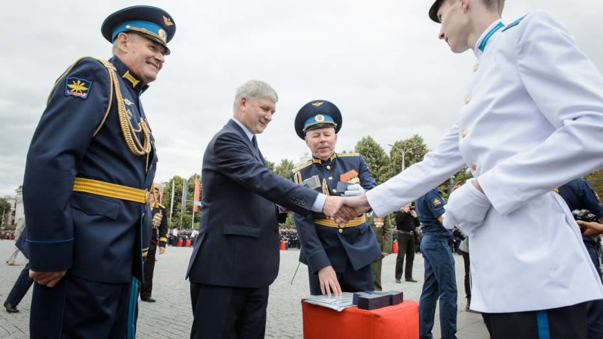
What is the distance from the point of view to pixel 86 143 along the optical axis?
190 cm

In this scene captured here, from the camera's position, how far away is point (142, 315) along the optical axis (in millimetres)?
5738

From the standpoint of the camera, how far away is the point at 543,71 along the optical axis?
1.29m

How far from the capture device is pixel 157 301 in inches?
272

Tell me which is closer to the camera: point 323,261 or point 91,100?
point 91,100

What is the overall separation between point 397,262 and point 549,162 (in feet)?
31.6

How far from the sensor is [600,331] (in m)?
3.40

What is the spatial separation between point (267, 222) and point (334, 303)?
723mm

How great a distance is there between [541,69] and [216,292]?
209cm

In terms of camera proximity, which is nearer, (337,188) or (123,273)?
(123,273)

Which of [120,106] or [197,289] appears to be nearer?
[120,106]

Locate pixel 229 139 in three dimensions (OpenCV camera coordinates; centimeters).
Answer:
(-51, -22, 272)

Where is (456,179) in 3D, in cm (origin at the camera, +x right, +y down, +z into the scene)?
(1612, 108, 4006)

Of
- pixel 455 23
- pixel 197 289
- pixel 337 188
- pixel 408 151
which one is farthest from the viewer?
pixel 408 151

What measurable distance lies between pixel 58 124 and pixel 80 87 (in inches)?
9.3

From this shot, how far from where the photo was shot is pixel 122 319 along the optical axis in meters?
2.16

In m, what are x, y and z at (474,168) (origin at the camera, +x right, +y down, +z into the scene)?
(0.70, -0.01, 1.57)

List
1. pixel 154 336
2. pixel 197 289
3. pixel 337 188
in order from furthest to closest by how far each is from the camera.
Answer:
pixel 154 336, pixel 337 188, pixel 197 289

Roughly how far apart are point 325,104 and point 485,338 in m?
3.47

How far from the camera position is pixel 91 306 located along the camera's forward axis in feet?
6.11

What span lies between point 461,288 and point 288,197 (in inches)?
314

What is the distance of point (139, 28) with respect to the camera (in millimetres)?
2426

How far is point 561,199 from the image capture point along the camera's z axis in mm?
1429
